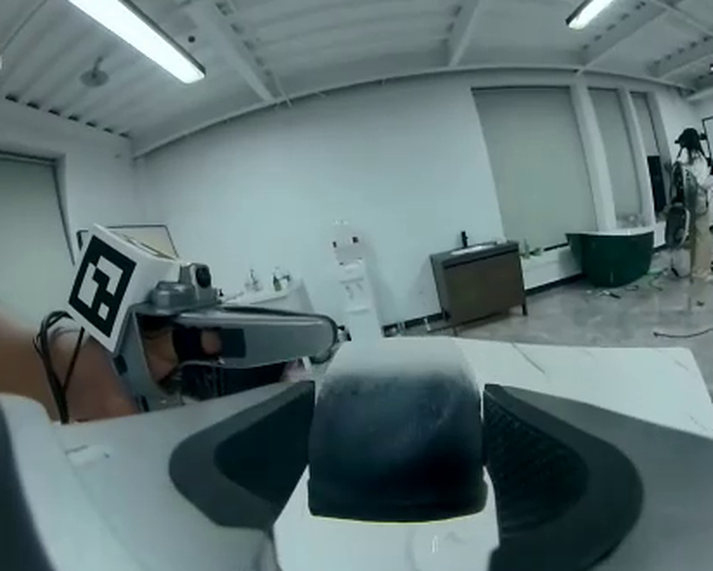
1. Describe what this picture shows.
A wide-angle view from a gripper shows a dark, rounded object between its jaws at a white table, with another marker-bearing gripper device at the left and a large white room behind.
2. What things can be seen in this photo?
In view are gripper jaws with a dark object between them, a second gripper device with a black-and-white marker, a white table, a wooden cabinet, a green tub, a water dispenser and a person.
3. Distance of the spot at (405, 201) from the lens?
265 cm.
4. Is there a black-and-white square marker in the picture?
Yes, there is one on the device at the left.
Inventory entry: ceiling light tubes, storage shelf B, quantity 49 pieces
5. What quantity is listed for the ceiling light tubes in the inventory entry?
49 pieces
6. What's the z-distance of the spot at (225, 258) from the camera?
297 cm.
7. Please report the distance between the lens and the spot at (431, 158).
252 cm.
